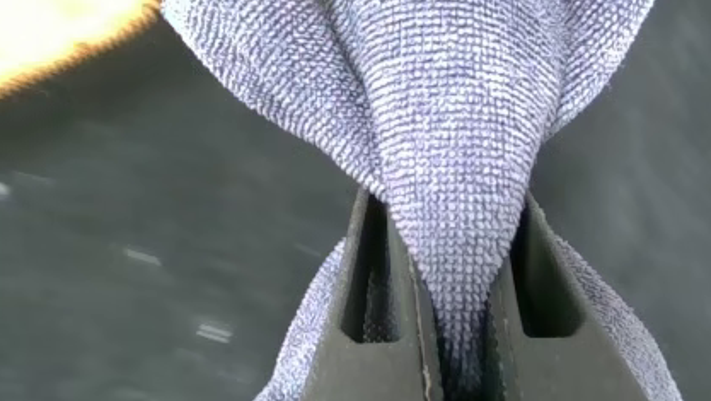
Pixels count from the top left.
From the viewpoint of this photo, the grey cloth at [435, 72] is nine centimetres away.
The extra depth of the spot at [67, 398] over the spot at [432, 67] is ten centimetres.
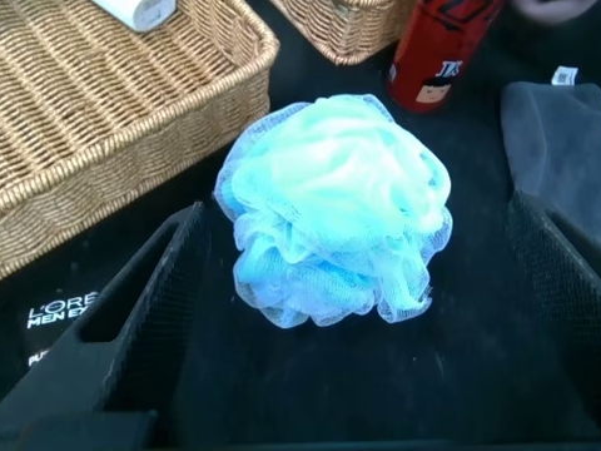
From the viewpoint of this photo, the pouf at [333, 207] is twenty centimetres away.
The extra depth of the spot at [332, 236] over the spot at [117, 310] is twelve centimetres.
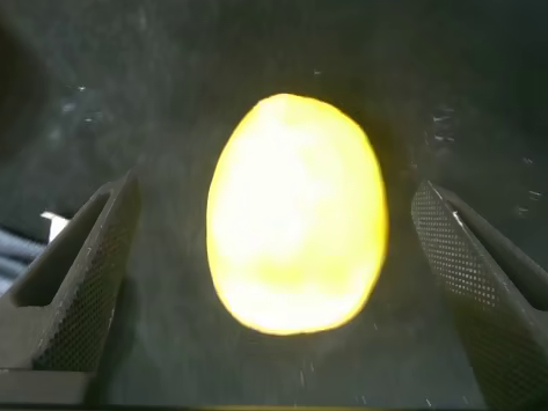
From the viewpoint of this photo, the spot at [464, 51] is fourteen centimetres away.
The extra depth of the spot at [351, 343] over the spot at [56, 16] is five centimetres.
